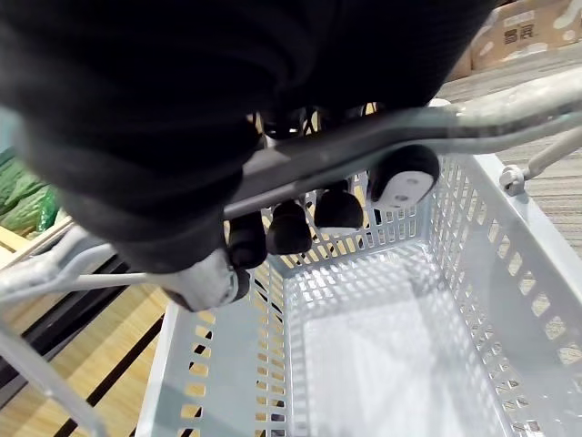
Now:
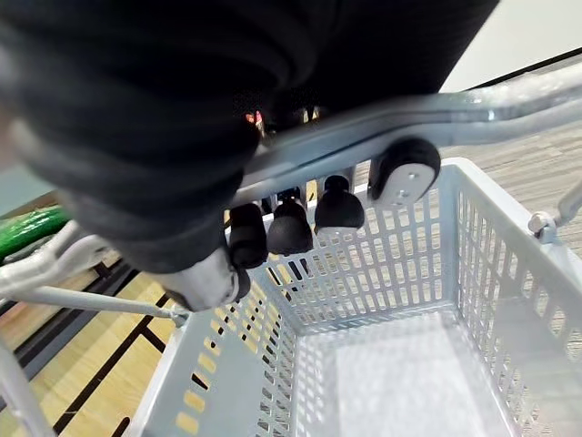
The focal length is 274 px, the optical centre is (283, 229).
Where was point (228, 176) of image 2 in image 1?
on the gripper
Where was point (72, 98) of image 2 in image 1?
on the gripper
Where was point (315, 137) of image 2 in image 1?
moved
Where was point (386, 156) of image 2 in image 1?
on the gripper
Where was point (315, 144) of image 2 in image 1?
moved
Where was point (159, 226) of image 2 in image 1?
on the gripper
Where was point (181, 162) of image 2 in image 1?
on the gripper
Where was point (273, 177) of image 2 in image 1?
moved
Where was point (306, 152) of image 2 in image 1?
moved
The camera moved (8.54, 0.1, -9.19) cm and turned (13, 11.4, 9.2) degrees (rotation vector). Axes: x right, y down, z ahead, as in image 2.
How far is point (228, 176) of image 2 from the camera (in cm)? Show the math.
Match in image 1: it moves with the camera, so can't triangulate
Depth ≈ 6.0 cm
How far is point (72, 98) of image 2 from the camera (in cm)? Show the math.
Match in image 1: it moves with the camera, so can't triangulate
Depth ≈ 3.9 cm
